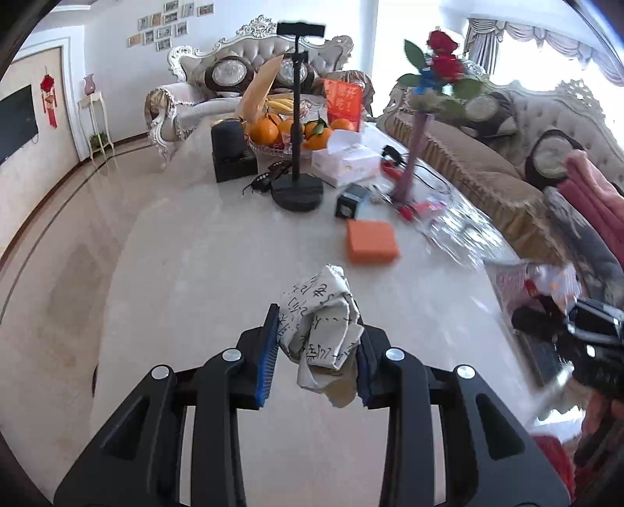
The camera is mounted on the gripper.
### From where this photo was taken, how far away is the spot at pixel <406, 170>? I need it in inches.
16.1 inches

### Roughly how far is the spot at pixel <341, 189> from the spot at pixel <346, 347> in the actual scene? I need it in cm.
43.7 centimetres

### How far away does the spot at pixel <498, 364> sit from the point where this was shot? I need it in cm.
21.7 centimetres

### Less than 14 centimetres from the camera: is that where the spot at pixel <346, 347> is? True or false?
true

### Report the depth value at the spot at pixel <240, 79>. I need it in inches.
59.5 inches

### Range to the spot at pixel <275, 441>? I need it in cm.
17.0 centimetres

